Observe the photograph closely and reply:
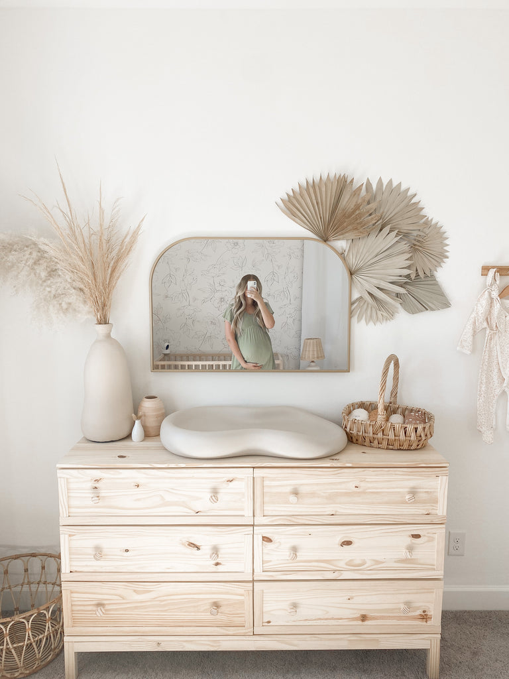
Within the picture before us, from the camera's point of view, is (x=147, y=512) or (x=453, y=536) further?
(x=453, y=536)

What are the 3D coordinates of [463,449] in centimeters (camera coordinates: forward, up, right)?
(221, -48, 91)

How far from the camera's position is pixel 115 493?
1771 millimetres

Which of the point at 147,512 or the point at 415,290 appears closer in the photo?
the point at 147,512

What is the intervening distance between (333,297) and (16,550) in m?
1.77

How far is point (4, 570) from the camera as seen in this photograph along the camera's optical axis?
2180 mm

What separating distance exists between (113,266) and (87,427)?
642mm

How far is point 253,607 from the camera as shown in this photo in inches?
71.2

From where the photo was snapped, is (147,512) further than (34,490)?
No

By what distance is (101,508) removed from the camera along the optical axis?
178 cm

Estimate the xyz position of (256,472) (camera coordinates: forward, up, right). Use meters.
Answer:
(1.76, -0.46, 0.01)

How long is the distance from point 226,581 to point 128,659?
22.3 inches

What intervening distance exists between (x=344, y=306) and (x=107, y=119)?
1225 millimetres

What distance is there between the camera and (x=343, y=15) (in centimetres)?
200

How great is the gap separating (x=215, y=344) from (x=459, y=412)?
43.1 inches

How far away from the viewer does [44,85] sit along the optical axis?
6.64 ft

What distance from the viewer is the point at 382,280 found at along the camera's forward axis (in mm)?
2094

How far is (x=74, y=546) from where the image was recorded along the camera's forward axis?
178 cm

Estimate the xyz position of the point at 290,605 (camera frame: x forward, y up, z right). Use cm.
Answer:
(181, -95, 13)

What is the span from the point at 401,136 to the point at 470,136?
0.28m

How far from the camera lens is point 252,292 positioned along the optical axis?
2.09 meters
